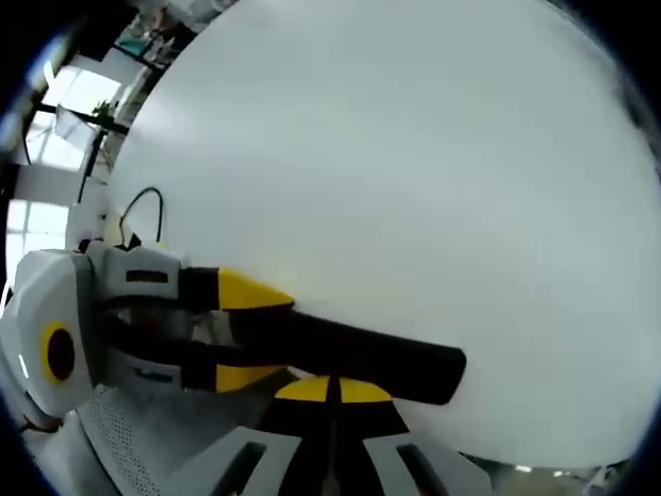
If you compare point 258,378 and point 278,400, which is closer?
point 278,400

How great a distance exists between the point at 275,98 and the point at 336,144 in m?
0.097

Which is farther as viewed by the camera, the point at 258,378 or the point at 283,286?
the point at 283,286

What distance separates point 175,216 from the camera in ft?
0.679

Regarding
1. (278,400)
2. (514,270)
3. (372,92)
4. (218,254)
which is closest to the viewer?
(278,400)

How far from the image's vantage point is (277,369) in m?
0.124

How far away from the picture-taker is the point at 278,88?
7.08 inches

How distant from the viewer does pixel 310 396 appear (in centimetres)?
7.3

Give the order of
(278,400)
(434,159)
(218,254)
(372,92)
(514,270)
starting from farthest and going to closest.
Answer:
(218,254)
(372,92)
(434,159)
(514,270)
(278,400)

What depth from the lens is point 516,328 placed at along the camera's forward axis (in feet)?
0.308

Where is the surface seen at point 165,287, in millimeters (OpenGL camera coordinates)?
(-84, -18, -91)

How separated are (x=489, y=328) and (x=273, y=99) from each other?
253mm

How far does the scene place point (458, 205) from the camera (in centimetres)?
11.7

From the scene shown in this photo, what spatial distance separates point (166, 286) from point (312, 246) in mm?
91

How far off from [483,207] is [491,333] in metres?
0.075

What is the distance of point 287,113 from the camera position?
0.169 metres

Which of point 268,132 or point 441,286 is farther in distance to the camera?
point 268,132

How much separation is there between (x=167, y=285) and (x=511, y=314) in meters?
0.191

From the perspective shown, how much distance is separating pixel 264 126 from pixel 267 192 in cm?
7.1

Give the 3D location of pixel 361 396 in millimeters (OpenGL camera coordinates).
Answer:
(13, -60, -77)

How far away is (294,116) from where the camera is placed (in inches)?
6.54

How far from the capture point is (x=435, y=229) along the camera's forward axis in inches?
4.72

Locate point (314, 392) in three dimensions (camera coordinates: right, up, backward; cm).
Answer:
(-0.7, -5.8, -7.7)
